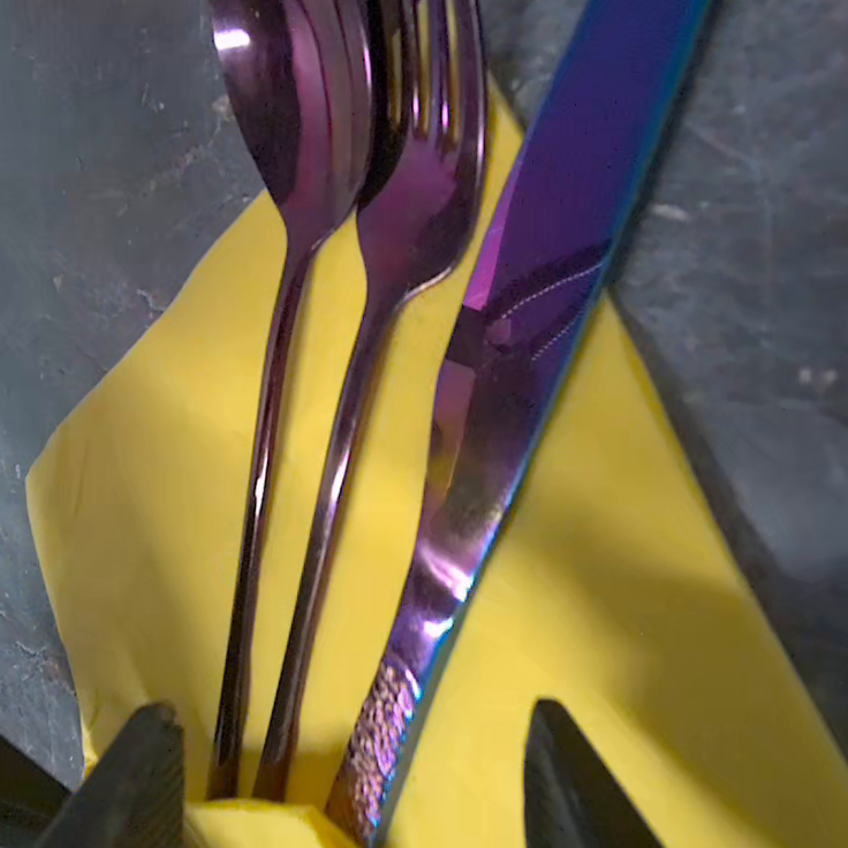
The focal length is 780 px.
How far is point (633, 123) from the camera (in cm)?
9.7
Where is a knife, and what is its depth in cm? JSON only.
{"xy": [597, 133], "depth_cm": 10.0}
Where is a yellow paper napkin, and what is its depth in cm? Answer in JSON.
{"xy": [613, 622], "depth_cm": 10.4}
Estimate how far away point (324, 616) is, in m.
0.145
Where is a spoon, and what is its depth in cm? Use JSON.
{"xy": [290, 32], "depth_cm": 11.6}
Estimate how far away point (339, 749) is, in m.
0.144
